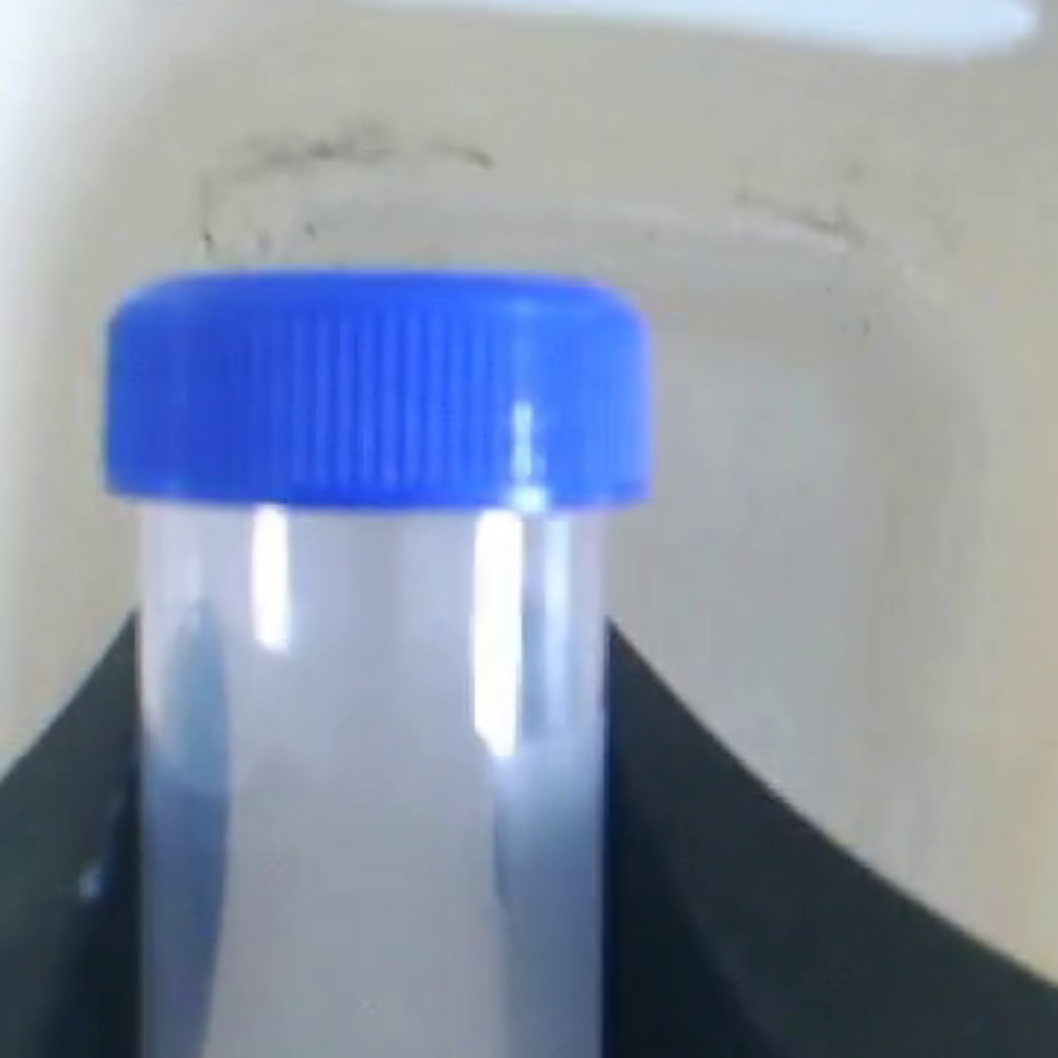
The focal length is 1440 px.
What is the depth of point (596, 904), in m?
0.076
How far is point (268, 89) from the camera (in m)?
0.238
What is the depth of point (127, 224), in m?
0.233
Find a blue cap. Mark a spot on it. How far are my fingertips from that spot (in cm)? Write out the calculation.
Where the fingertips would meet: pixel (347, 703), depth ~ 12.0 cm
Blue cap: pixel (262, 388), depth ~ 7.2 cm
Ahead = object depth - fingertip depth = 7.2 - 12.0 = -4.8 cm
Right of the fingertips ~ -0.4 cm
Down from the fingertips ~ -2.8 cm
Straight-line distance = sqrt(ahead**2 + right**2 + down**2) = sqrt((-4.8)**2 + (-0.4)**2 + (-2.8)**2) = 5.6 cm
